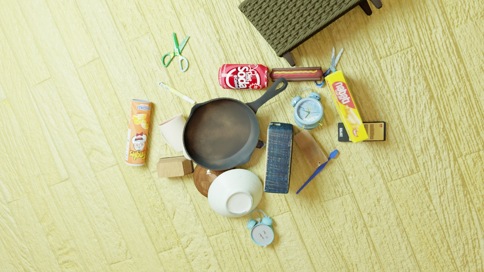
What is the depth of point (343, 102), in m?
0.945
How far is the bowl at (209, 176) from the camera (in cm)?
110.3
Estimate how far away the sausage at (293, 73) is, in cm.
101.4
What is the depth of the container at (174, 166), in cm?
112.7
